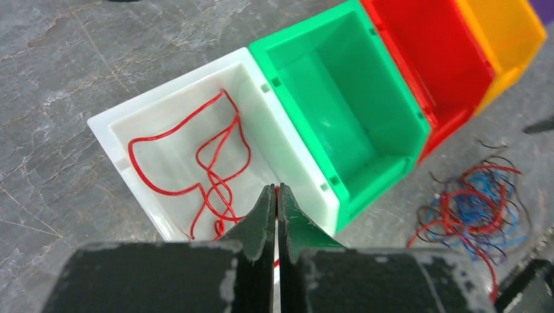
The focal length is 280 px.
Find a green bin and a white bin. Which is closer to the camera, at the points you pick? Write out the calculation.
Green bin: at (326, 62), depth ≈ 31.7 cm
White bin: at (147, 115), depth ≈ 19.8 cm
Compare the depths: 19.8 < 31.7
Answer: white bin
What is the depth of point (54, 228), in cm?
22.4
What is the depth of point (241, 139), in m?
0.281
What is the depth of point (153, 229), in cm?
24.8
